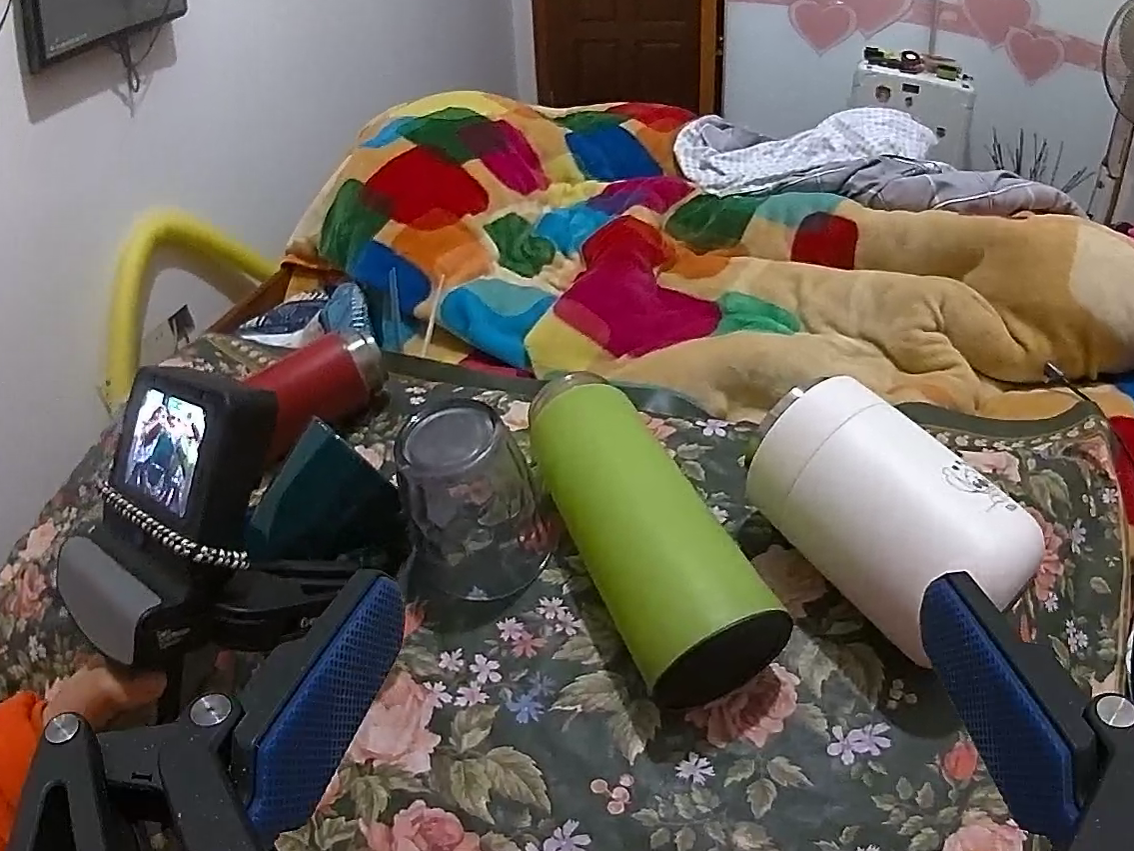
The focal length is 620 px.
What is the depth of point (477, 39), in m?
2.178
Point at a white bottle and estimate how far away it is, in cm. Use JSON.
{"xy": [886, 506], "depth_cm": 23.7}
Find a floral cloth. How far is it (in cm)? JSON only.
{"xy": [636, 826], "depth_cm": 20.8}
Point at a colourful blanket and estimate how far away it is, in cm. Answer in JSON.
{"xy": [676, 266], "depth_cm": 71.3}
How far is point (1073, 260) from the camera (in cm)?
52.2
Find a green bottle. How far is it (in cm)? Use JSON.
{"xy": [656, 546], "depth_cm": 24.6}
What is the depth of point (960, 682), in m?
0.094
